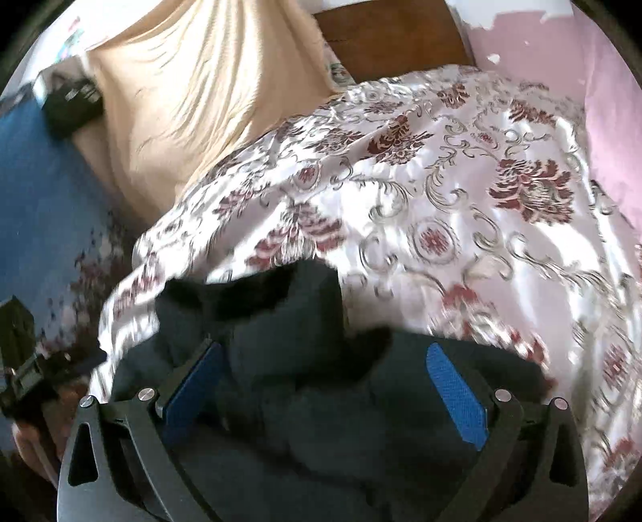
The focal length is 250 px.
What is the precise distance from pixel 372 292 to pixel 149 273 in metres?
0.444

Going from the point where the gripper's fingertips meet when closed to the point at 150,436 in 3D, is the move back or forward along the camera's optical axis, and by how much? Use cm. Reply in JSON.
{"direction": "back", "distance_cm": 8.6}

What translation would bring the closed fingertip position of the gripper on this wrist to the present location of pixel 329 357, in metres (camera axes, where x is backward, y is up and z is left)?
(-0.051, -0.029, -0.004)

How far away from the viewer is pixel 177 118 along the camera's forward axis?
30.37 inches

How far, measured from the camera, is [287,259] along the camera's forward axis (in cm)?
35.6

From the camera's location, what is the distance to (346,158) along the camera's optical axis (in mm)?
456

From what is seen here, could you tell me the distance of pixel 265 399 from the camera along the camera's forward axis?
193 mm

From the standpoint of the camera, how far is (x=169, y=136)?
0.782 meters

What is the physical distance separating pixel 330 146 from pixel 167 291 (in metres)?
0.508

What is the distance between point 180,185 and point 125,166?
0.380 m

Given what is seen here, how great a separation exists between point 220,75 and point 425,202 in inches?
39.58

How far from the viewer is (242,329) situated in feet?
0.657

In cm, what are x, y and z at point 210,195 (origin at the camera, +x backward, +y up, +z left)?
(-56.2, 19.1, 28.3)

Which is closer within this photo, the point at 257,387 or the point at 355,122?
the point at 257,387

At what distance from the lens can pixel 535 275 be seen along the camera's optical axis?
19.4 cm

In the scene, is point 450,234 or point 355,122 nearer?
point 450,234

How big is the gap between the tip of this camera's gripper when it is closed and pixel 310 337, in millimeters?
49

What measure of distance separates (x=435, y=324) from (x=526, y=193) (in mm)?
257

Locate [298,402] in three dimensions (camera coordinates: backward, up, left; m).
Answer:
(-0.183, -0.107, 0.019)

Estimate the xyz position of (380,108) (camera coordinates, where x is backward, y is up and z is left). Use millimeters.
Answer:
(-710, 568, -203)

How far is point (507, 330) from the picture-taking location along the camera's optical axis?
0.180 m

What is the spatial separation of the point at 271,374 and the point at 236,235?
0.972ft

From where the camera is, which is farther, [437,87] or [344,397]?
[437,87]

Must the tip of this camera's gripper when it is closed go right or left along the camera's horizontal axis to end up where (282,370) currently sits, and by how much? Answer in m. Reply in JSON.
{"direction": "left", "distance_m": 0.033}

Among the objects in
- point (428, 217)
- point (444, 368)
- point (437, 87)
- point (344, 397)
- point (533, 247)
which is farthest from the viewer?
point (437, 87)

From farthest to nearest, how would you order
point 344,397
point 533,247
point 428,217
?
point 428,217 > point 533,247 > point 344,397

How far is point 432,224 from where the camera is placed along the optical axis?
29.5 centimetres
